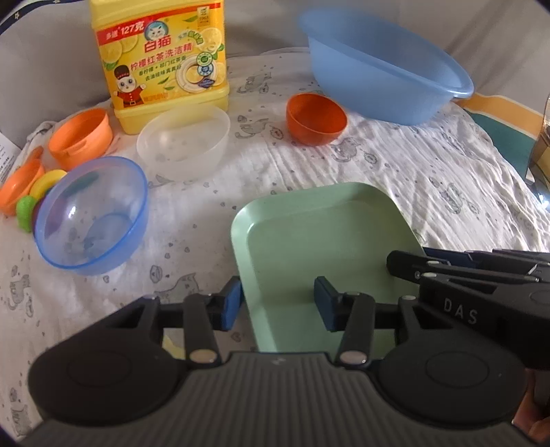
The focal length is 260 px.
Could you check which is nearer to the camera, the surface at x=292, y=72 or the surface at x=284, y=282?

surface at x=284, y=282

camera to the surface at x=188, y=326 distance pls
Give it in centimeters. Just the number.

7.6

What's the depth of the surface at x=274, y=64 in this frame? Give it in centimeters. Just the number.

34.7

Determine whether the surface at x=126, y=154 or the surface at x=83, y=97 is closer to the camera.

surface at x=126, y=154

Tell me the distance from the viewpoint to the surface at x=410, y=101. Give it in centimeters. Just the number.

25.5

